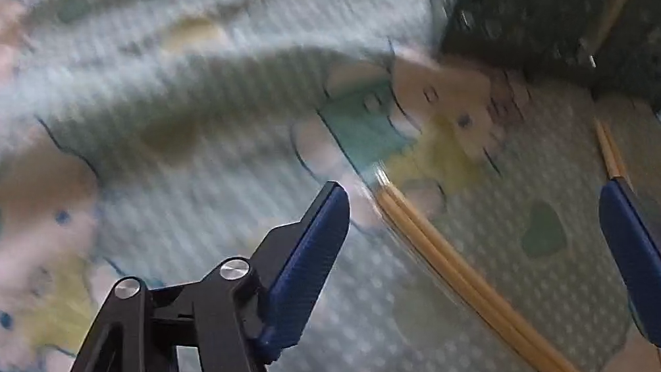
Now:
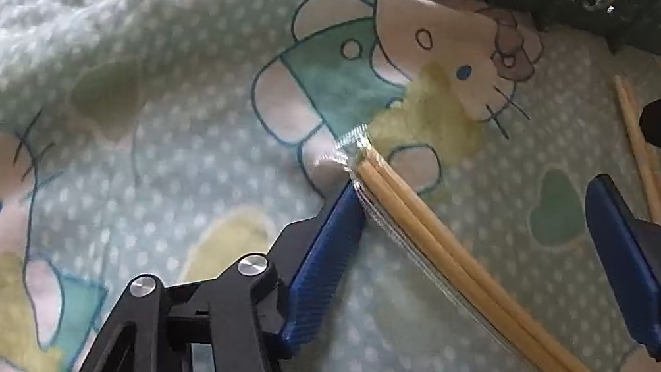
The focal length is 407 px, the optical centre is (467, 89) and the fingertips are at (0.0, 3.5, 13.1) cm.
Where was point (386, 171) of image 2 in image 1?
[400, 199]
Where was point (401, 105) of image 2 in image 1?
[411, 148]
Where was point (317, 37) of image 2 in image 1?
[345, 96]
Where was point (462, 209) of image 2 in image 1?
[463, 231]
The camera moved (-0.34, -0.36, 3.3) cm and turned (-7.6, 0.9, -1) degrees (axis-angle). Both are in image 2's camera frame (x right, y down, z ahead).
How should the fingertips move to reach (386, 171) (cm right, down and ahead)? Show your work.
In image 1: (400, 199)
Lens distortion: small
Corrected for the turn = (400, 199) rotated by (7.6, -0.9, 1) degrees = (394, 142)
Disparity in y = 142 − 171 = -29 px
Pixels from centre = 142 − 89 = 53 px
Depth = (focal length × move down − pixels from centre × move ahead) ÷ disparity = (407 × (-0.36) − 53 × 3.3) ÷ (-29) = (-146.52 − 174.9) ÷ (-29) = -321.42 ÷ (-29) = 11.1 cm
Right of the camera = (x − centre x) × depth ÷ focal length = (386 − 467) × 11.1 ÷ 407 = -2.2 cm
Down from the camera = (y − centre y) × depth ÷ focal length = (171 − 89) × 11.1 ÷ 407 = 2.2 cm
From the fingertips = (right, down, depth) − fingertips = (-2.2, 2.2, 11.1) − (0.0, 3.5, 13.1) = (-2.2, -1.3, -2.0) cm
If I closed now, would that point be between the fingertips? maybe
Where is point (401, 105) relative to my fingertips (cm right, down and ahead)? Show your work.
In image 1: (411, 148)
Lens distortion: small
Corrected for the turn = (411, 148) rotated by (7.6, -0.9, 1) degrees = (405, 93)
Disparity in y = 93 − 105 = -12 px
Pixels from centre = 93 − 89 = 4 px
Depth = (focal length × move down − pixels from centre × move ahead) ÷ disparity = (407 × (-0.36) − 4 × 3.3) ÷ (-12) = (-146.52 − 13.2) ÷ (-12) = -159.72 ÷ (-12) = 13.3 cm
Right of the camera = (x − centre x) × depth ÷ focal length = (401 − 467) × 13.3 ÷ 407 = -2.2 cm
Down from the camera = (y − centre y) × depth ÷ focal length = (105 − 89) × 13.3 ÷ 407 = 0.5 cm
From the fingertips = (right, down, depth) − fingertips = (-2.2, 0.5, 13.3) − (0.0, 3.5, 13.1) = (-2.2, -3.0, 0.2) cm
If I closed now, would that point be between the fingertips? no
